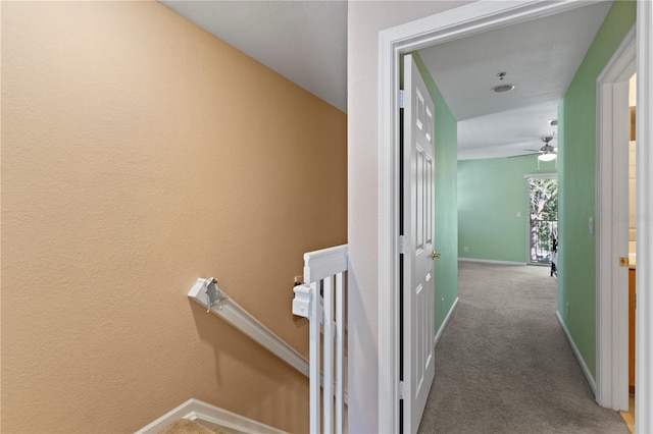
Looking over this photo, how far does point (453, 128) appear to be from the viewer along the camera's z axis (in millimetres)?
3818

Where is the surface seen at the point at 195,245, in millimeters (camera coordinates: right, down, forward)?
(-798, 171, 1981)

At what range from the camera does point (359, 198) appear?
1.50 metres

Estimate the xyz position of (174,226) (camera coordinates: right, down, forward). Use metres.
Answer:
(-0.87, 0.06, 1.87)

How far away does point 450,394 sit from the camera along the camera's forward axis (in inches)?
89.4

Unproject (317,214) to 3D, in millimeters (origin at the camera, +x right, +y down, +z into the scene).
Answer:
(-84, -25, 3168)

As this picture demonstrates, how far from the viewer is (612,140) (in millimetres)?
1986

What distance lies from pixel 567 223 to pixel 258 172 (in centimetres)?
282

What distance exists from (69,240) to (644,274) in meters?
2.21

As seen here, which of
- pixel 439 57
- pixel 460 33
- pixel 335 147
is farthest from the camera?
pixel 335 147

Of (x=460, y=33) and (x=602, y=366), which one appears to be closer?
(x=460, y=33)

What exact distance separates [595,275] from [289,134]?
242 cm

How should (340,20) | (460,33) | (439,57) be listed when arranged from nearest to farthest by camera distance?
(460,33) → (340,20) → (439,57)

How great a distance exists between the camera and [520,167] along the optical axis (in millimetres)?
7207

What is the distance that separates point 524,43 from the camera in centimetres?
224

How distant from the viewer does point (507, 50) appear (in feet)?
7.66

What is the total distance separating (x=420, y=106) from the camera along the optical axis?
1864mm

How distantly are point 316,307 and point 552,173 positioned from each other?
751cm

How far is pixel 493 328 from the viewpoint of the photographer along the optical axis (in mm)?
3453

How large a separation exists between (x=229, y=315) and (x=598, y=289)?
2336mm

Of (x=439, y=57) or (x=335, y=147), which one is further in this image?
(x=335, y=147)

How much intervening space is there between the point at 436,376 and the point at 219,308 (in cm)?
171
